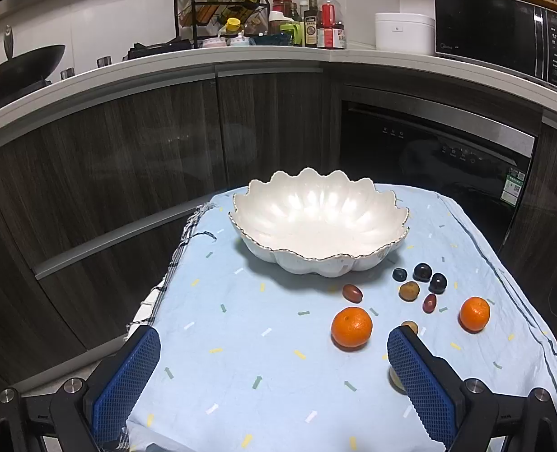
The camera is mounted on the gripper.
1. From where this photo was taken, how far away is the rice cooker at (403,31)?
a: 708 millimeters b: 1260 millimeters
a
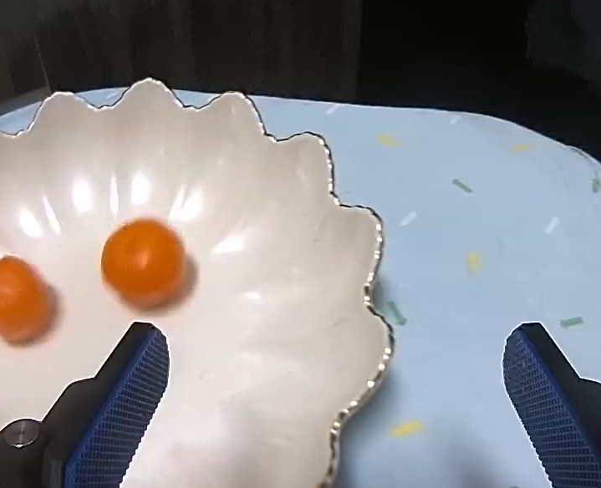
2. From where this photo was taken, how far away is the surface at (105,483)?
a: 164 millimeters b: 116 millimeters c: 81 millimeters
c
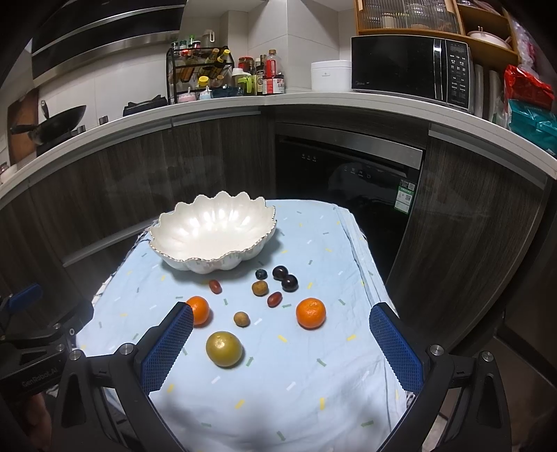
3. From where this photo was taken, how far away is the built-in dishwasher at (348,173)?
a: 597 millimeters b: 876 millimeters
a
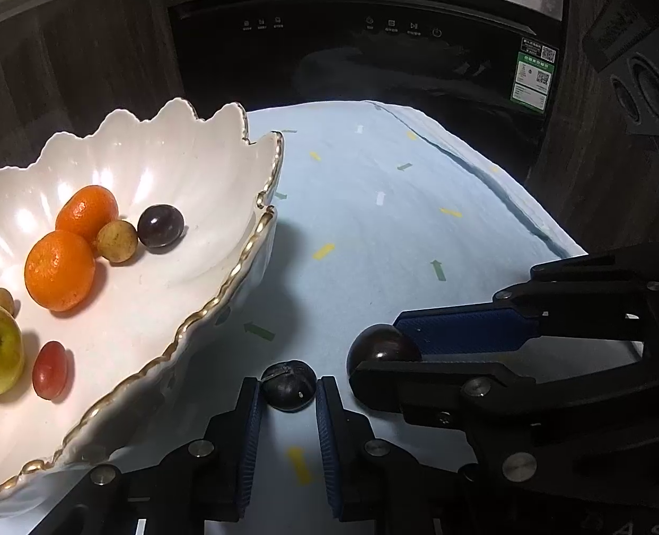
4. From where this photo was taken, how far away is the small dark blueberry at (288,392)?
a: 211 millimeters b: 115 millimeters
b
